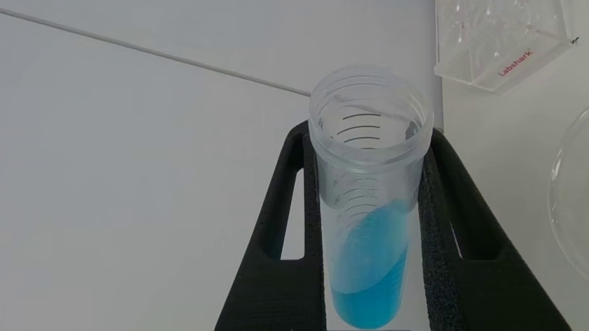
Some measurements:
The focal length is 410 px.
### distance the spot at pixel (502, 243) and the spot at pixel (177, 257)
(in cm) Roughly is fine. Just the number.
31

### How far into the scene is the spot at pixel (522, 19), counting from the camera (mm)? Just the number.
300

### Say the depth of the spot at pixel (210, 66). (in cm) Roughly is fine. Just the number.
42

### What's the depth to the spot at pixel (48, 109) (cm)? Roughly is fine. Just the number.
36

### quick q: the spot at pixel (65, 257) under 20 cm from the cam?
No.

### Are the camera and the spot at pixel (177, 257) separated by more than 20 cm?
Yes.

